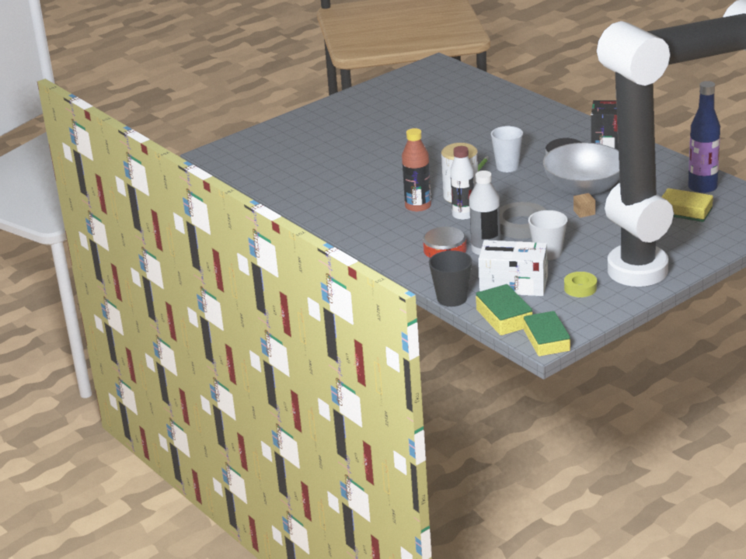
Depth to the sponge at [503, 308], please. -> The camera is 2.94 m from the sponge at [503, 308].
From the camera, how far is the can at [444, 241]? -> I'd say 3.17 m.
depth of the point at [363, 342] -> It's 2.69 m away.
